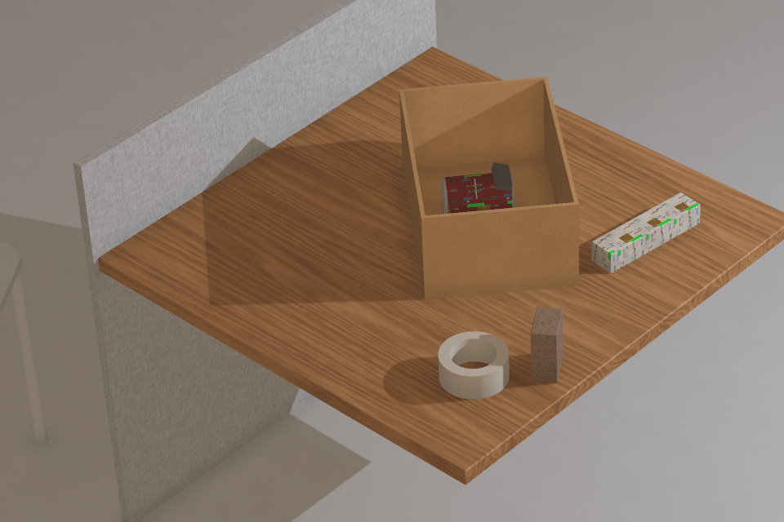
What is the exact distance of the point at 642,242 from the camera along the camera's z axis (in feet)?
15.38

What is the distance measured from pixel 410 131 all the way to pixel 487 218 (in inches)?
10.60

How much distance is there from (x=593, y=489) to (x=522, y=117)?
29.63 inches

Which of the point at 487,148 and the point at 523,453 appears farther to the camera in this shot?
the point at 523,453

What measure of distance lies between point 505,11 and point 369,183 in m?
1.67

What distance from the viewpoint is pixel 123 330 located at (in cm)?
489.7

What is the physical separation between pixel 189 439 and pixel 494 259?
2.819ft

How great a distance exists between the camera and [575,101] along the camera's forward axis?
20.282ft

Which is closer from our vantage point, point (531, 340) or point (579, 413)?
point (531, 340)

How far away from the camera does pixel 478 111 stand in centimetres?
486.8

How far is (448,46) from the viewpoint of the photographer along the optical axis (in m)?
6.38

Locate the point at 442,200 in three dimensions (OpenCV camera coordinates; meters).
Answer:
(0.088, -0.106, 4.832)

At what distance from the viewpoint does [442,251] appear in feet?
15.02

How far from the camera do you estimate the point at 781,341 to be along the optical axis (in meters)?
5.49

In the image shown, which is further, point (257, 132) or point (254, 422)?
point (254, 422)

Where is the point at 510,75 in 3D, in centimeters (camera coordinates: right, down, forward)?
(26.9, -42.0, 627.5)

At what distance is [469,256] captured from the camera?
4589 millimetres
